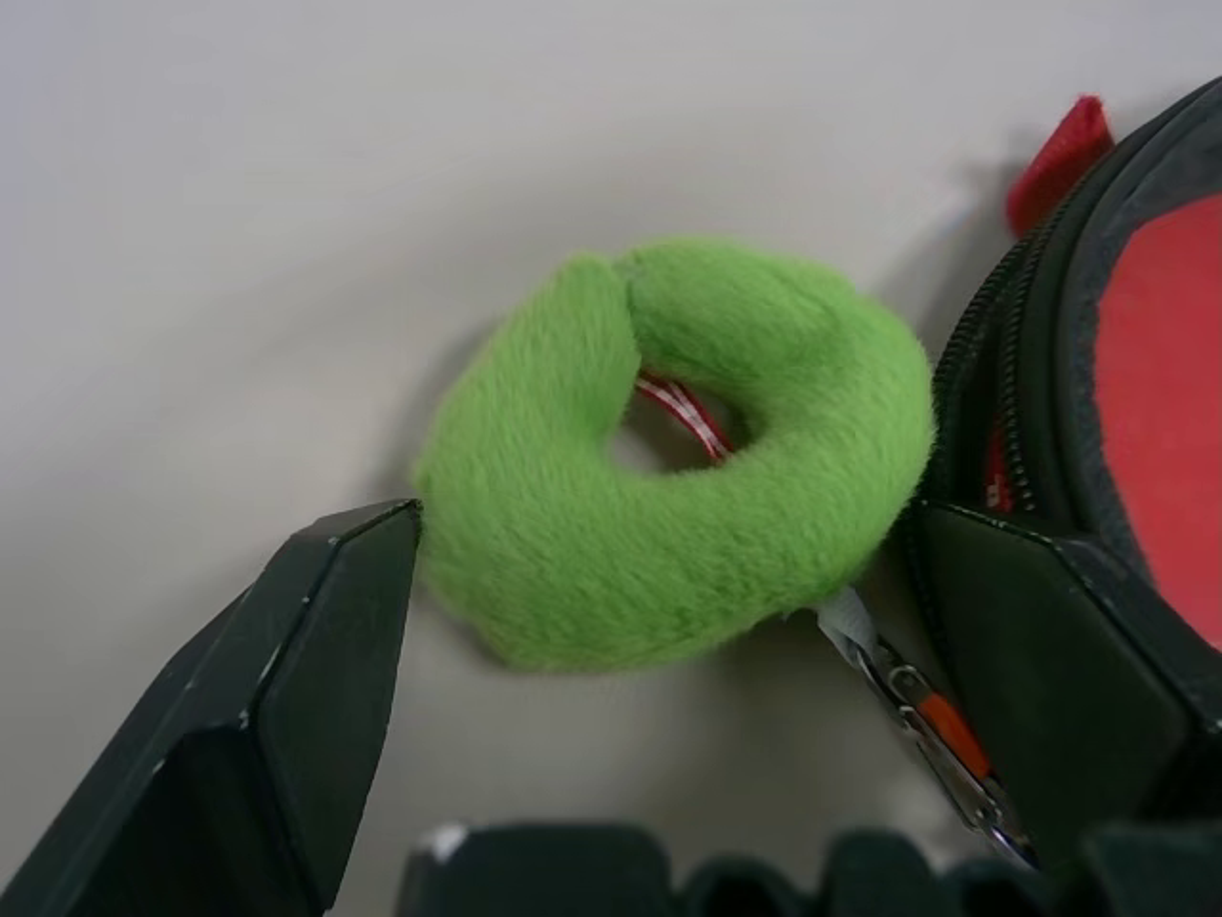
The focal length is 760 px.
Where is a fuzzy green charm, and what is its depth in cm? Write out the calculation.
Location: (583, 562)
Opposite edges: (417, 471), (930, 434)
Apparent span = √((930 − 417)² + (471 − 434)²) = 514 px
Physical span ≈ 6.4 cm
Distance = focal length × physical span / apparent span = 760 × 6.4 / 514 = 9.5 cm
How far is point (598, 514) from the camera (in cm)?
8.8
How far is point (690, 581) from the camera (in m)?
0.085
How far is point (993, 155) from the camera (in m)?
0.138
